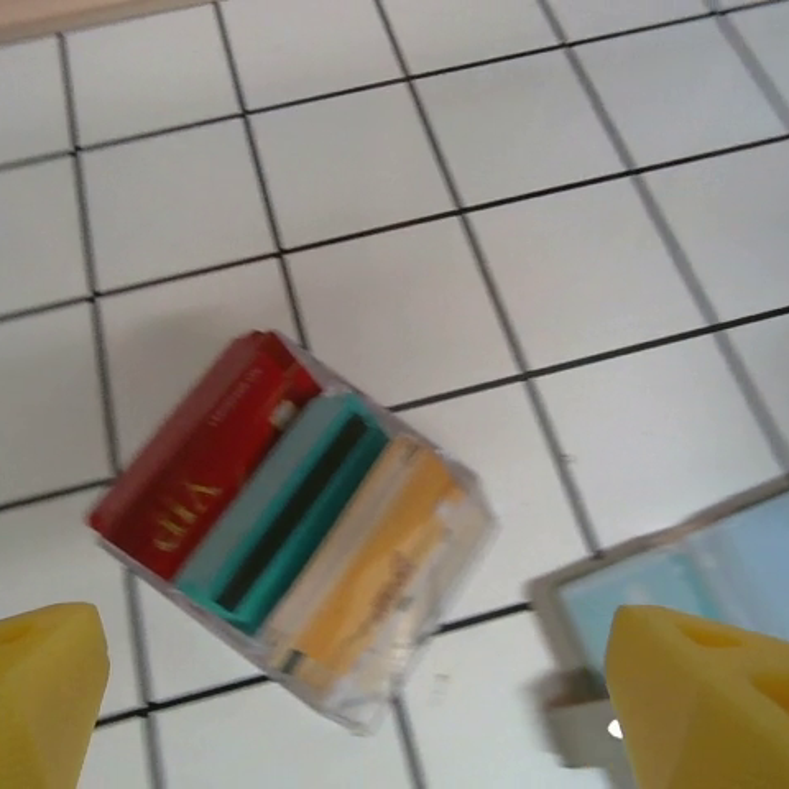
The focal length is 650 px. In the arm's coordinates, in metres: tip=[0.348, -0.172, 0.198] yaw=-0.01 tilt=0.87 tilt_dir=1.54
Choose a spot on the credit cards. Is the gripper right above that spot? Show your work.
Credit cards: at (293, 510)
Where the gripper would land: (343, 660)
Offset right in the picture ≈ -0.018 m
Offset up in the picture ≈ 0.049 m
Picture right, in the arm's axes = (cos(yaw), sin(yaw)) = (cos(-0.01), sin(-0.01)) = (1.000, -0.010)
Picture up, in the arm's axes = (-sin(yaw), cos(yaw)) = (0.010, 1.000)
Move = offset right × picture right + offset up × picture up = -0.018 × (1.000, -0.010) + 0.049 × (0.010, 1.000) = (-0.018, 0.049) m
Goal = tip + move = (0.348, -0.172) + (-0.018, 0.049) = (0.330, -0.123) m
Distance to move = √((-0.018)² + 0.049²) = 0.052 m
Lined up (within 0.02 m)? 0.052 ≥ 0.02, so no
